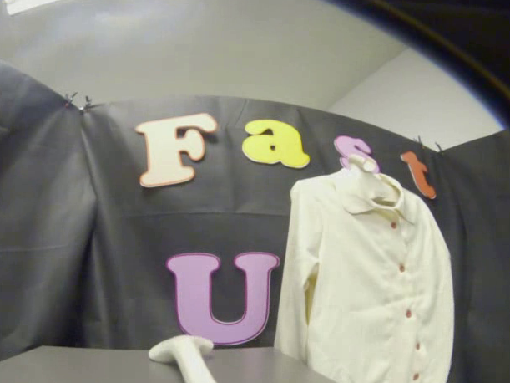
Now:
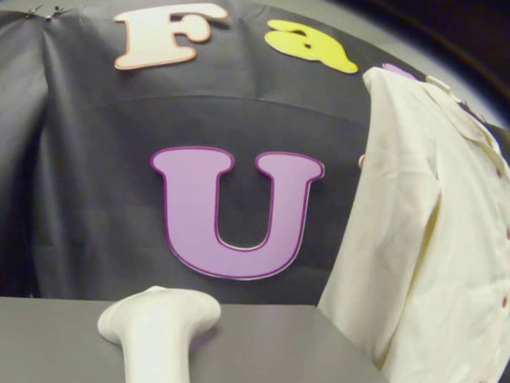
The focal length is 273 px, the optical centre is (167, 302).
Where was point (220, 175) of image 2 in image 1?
[212, 273]
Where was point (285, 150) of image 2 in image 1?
[253, 250]
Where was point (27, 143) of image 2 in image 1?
[84, 243]
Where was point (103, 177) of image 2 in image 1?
[133, 274]
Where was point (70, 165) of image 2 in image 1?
[110, 264]
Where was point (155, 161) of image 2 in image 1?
[169, 264]
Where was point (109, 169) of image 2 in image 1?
[137, 268]
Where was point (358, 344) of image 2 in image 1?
[295, 359]
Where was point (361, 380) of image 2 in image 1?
[291, 370]
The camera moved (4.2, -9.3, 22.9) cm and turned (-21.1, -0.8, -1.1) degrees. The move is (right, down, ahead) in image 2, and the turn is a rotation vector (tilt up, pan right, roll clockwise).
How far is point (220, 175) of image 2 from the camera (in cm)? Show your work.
In image 1: (212, 273)
Lens distortion: too large to triangulate
Estimated depth ≈ 45.8 cm
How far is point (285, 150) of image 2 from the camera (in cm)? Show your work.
In image 1: (253, 250)
Lens distortion: too large to triangulate
Estimated depth ≈ 41.2 cm
